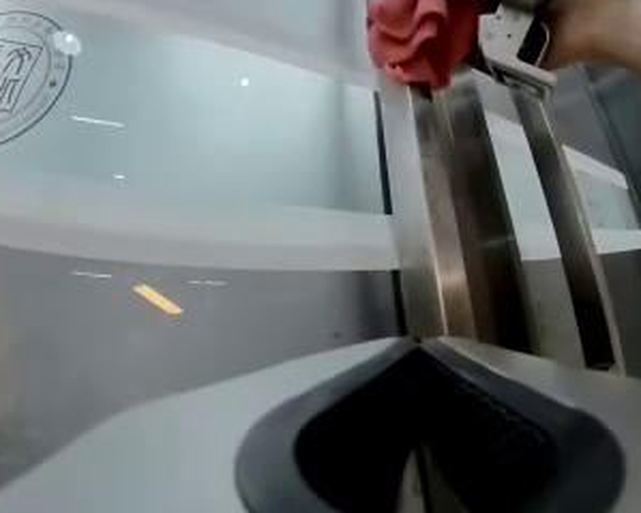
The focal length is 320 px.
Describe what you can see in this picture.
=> A hand-held gripper's view shows a crumpled reddish-pink cloth held up against a glass door or panel with long vertical metal bars, with part of a person's hand at the top right and a round printed emblem on the glass at the left.
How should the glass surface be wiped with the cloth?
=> Gently, with light, even pressure.
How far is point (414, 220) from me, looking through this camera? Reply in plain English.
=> Around 21.0 cm.
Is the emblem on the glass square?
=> No, the emblem on the glass is round.
